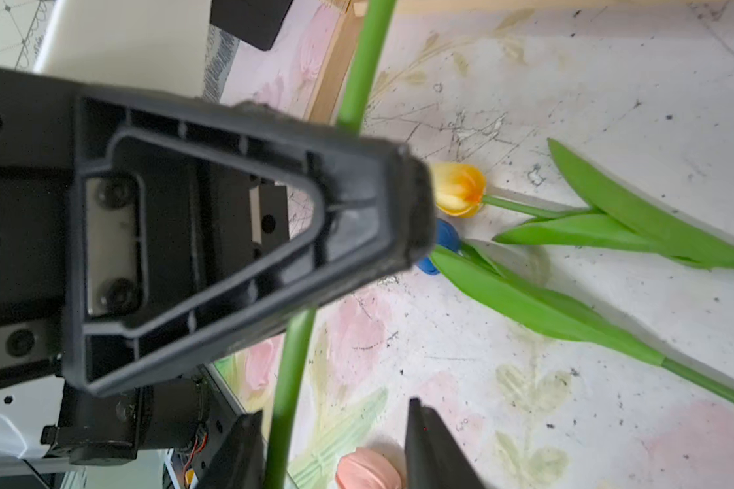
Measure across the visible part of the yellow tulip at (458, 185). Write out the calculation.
Physical size: about 3.2 cm
Endpoints: (458, 163), (458, 216)
Size in pixels = 216 - 163 = 53 px
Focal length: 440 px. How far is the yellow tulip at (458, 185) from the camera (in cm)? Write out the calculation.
Distance from the camera = focal length * physical size / size in pixels = 440 * 3.2 / 53 = 26.6 cm
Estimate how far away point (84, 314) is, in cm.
9.7
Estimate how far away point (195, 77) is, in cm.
14.3
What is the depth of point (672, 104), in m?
0.226
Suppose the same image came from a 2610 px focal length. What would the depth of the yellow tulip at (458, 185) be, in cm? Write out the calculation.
Distance from the camera = focal length * physical size / size in pixels = 2610 * 3.2 / 53 = 157.6 cm
